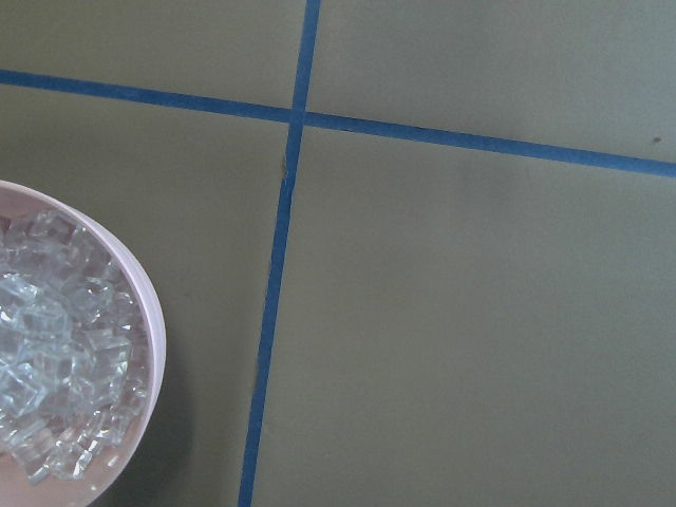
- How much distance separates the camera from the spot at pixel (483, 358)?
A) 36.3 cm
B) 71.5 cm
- A
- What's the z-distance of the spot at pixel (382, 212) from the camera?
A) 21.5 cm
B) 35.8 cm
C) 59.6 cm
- B
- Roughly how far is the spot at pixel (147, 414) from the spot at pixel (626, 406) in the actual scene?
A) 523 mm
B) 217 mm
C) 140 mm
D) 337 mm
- D
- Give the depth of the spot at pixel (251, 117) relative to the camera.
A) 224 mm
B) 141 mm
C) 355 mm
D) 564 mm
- C
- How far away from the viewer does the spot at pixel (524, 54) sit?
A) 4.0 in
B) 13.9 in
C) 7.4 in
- B
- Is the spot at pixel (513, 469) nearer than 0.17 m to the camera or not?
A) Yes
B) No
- B
